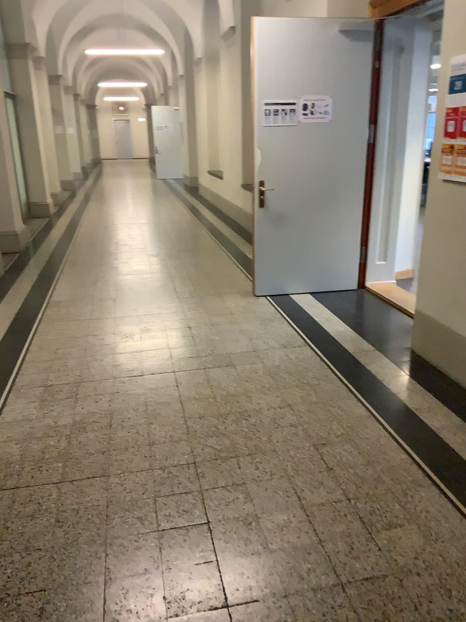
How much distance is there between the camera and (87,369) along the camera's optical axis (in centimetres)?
343

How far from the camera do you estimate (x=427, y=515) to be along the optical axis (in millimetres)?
2082

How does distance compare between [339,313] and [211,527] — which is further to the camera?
[339,313]

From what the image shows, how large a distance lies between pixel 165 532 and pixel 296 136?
11.5 feet

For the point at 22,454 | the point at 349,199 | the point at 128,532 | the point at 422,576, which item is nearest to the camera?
the point at 422,576

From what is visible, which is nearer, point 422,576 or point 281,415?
point 422,576

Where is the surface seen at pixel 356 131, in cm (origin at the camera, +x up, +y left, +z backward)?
(153, -110, -455)

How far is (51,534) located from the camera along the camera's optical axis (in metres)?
2.01

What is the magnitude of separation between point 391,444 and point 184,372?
4.60 feet

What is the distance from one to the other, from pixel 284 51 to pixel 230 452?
3320mm

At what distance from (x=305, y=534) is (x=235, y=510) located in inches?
12.0

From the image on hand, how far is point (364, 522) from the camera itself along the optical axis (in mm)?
2049

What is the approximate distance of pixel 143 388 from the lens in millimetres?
3162

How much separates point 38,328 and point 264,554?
9.59 ft

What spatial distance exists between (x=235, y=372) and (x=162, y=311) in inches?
52.7

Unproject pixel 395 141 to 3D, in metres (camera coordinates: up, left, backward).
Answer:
(1.48, -1.49, -4.68)

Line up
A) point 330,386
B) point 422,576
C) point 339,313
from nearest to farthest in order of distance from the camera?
point 422,576 < point 330,386 < point 339,313

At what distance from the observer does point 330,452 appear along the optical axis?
250cm

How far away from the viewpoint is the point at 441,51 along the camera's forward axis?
309 cm

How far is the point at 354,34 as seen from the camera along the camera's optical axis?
429 centimetres

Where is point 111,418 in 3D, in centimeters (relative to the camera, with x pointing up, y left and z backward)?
(-63, 66, -284)

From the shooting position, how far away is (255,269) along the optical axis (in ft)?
15.8

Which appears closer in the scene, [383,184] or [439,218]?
[439,218]
